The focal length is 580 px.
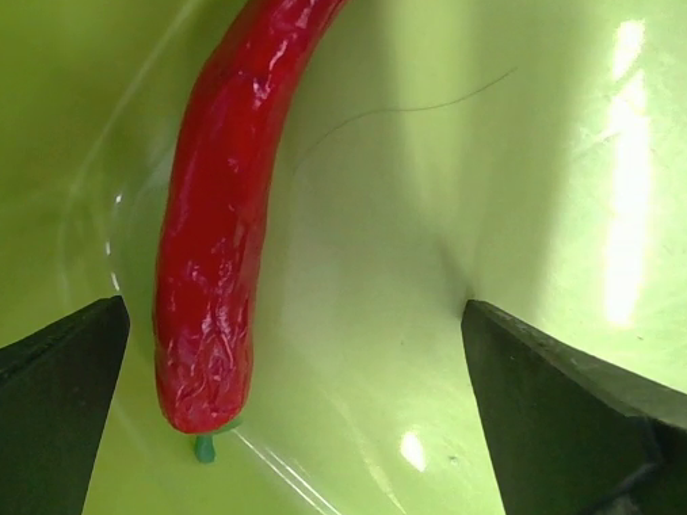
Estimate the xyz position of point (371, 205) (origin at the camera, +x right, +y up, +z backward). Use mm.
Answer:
(7, 13, -143)

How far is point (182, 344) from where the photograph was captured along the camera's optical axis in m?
0.136

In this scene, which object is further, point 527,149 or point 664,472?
point 527,149

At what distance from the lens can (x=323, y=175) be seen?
14.1 centimetres

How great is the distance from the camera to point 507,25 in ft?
0.392

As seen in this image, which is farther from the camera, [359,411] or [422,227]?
[359,411]

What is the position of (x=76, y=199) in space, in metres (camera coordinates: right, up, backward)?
(-0.069, 0.015, -0.144)

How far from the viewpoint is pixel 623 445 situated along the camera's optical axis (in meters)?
0.079

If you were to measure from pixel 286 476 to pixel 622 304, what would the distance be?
0.374 feet

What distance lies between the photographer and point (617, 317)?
148 millimetres

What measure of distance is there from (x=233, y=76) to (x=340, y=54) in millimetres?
28

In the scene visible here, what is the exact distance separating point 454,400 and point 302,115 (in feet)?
0.294

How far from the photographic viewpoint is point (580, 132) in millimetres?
128

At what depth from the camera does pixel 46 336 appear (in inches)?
4.27

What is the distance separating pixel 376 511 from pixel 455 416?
4.9 cm

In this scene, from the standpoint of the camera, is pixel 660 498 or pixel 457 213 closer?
pixel 660 498

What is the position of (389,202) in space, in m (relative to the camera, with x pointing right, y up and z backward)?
(0.011, 0.013, -0.142)

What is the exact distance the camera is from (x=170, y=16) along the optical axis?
124 millimetres

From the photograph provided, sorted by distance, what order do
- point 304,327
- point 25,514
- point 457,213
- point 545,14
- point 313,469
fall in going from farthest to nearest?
point 313,469 → point 304,327 → point 457,213 → point 545,14 → point 25,514

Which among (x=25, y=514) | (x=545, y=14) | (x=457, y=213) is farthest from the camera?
(x=457, y=213)

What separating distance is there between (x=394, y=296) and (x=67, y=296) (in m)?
0.088

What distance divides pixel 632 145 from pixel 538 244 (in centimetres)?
2.9

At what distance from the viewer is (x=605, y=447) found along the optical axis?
0.083 meters
